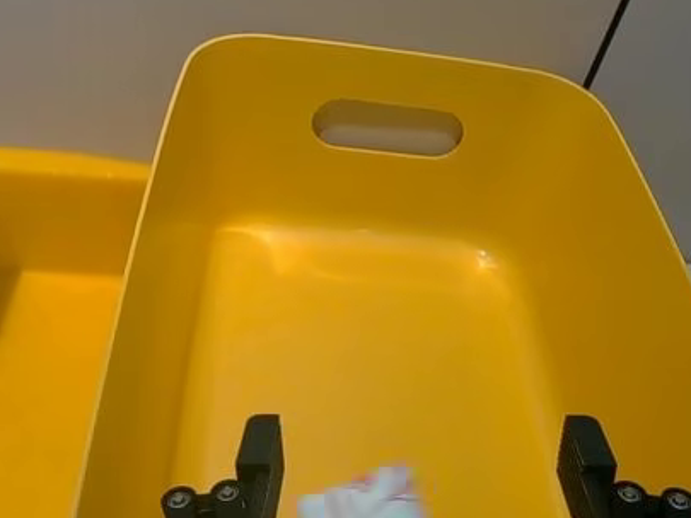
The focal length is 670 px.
depth from camera for the spot at pixel (551, 40)
Measure in centimeters. Roughly is fine.
I'd say 33 centimeters.

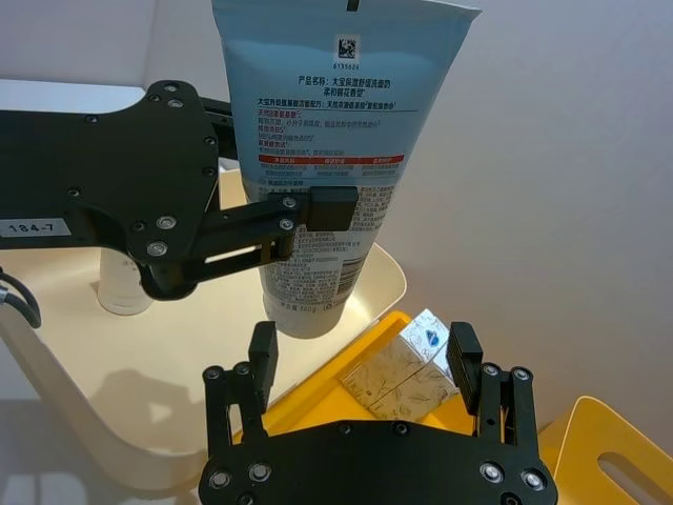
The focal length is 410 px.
depth from camera for the tube at (331, 158)
Measure in centimeters. Roughly is fine.
I'd say 14 centimeters.

